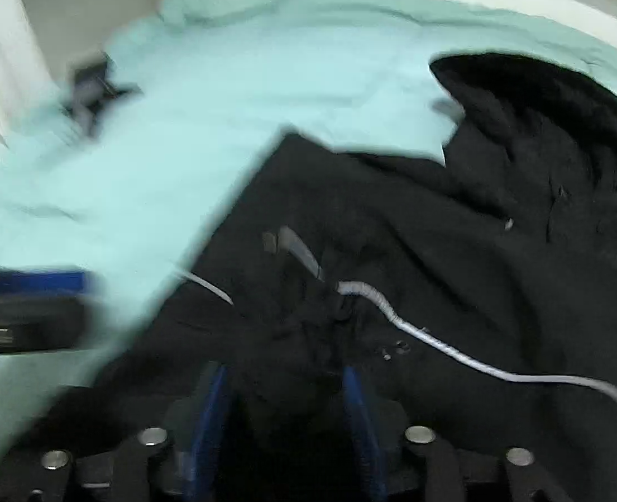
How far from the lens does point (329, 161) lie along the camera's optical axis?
0.277 m

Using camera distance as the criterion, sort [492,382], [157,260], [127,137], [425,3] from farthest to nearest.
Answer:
[425,3] → [127,137] → [157,260] → [492,382]

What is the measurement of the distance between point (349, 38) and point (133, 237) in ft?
1.931

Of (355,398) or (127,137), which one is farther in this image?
(127,137)

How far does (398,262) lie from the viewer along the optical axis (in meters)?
0.229

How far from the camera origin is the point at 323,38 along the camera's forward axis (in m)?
0.634

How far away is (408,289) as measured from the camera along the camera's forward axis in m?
0.214

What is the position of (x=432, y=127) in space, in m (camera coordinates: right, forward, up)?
(0.150, 0.384, 0.151)

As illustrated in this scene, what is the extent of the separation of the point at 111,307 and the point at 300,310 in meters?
0.166

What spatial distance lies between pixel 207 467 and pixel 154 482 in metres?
0.017

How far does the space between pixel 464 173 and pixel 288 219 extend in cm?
15.1

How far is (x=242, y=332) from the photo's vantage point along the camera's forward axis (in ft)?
0.658

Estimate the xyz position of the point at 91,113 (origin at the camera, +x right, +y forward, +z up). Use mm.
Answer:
(-402, 526, 272)

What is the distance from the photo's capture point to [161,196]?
35.2 cm

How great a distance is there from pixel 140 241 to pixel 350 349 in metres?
0.228

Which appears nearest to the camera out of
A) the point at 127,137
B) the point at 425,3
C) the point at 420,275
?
the point at 420,275

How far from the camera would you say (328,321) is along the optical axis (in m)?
0.203

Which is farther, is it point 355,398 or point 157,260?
point 157,260

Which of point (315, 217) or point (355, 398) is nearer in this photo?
point (355, 398)

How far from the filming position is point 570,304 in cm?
18.8

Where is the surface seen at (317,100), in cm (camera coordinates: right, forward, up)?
(1.4, 45.3, 21.1)

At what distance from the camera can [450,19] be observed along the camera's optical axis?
0.620 metres

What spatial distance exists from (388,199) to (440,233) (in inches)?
1.95
